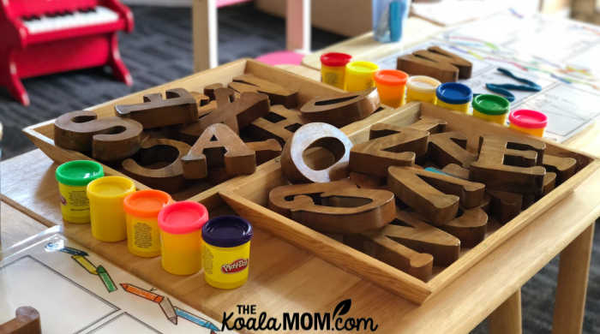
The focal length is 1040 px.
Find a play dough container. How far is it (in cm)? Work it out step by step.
Location: (226, 251)
Edge pixels: (224, 288), (229, 216)
Size in the image = sqrt((229 - 224)^2 + (288 - 216)^2) = 72 px
Physical size ≈ 8.7 cm
Depth = focal length * physical size / size in the image = 1040 * 8.7 / 72 = 125.7 cm
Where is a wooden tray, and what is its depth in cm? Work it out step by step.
Location: (193, 85)
Edge pixels: (39, 146), (339, 90)
Size in the image = sqrt((339 - 39)^2 + (146 - 90)^2) = 305 px
Physical size ≈ 50.8 cm
Depth = focal length * physical size / size in the image = 1040 * 50.8 / 305 = 173.2 cm
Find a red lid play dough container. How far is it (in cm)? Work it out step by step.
Location: (182, 236)
Edge pixels: (179, 274), (184, 201)
Size in the image = sqrt((184 - 179)^2 + (274 - 201)^2) = 73 px
Physical size ≈ 8.9 cm
Depth = focal length * physical size / size in the image = 1040 * 8.9 / 73 = 126.8 cm
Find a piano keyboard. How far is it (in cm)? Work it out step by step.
Location: (69, 20)
Edge pixels: (25, 26), (117, 14)
Size in the image = sqrt((117 - 25)^2 + (26 - 14)^2) = 93 px
Physical size ≈ 28.0 cm
Depth = focal length * physical size / size in the image = 1040 * 28.0 / 93 = 313.1 cm
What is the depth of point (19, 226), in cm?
138.5
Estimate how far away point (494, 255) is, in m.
1.329
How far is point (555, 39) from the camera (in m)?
2.172
